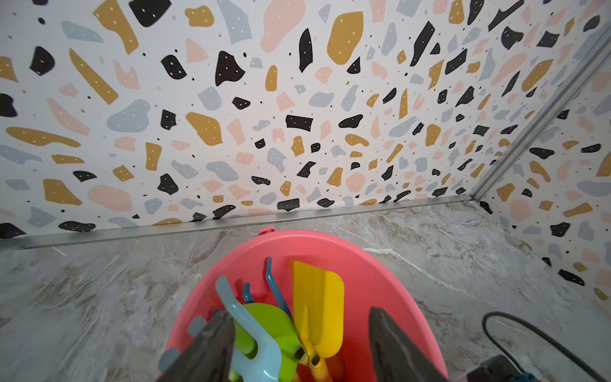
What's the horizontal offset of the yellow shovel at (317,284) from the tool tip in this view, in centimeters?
Compared with the fingertips, the yellow shovel at (317,284) sits off to the side by 1.4cm right.
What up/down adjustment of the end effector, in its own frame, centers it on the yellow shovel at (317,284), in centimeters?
The up/down move of the end effector in its own frame that lines it up with the yellow shovel at (317,284) is 7.2cm down.
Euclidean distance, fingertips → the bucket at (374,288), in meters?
From the end effector fingertips to the bucket at (374,288) it is 0.156m.
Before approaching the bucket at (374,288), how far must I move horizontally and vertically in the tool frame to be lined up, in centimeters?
The sideways and vertical offset from the gripper's axis to the bucket at (374,288) is 7.6cm right and 9.3cm down.
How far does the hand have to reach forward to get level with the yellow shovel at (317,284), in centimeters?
Ignoring sideways offset, the yellow shovel at (317,284) is ahead of the fingertips along the tool axis by 8.6cm.
